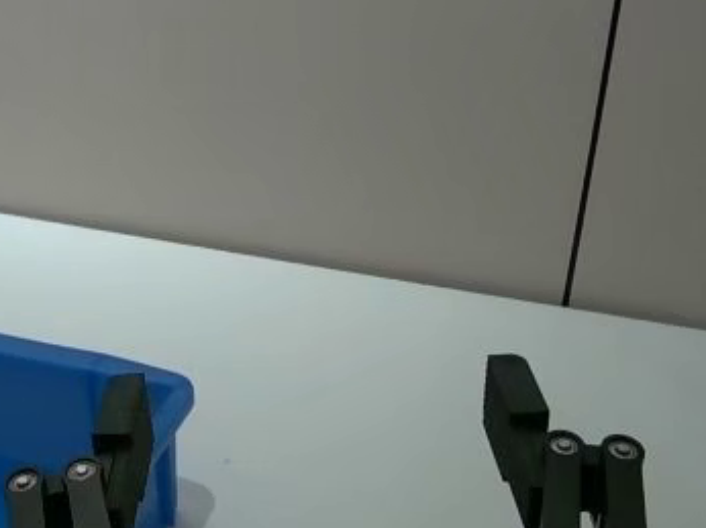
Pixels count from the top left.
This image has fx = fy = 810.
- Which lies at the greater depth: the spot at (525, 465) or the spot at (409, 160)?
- the spot at (409, 160)
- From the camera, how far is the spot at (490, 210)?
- 22 in
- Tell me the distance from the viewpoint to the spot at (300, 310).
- 22 in
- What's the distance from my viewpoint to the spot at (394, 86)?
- 21 in
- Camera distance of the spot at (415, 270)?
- 24 in
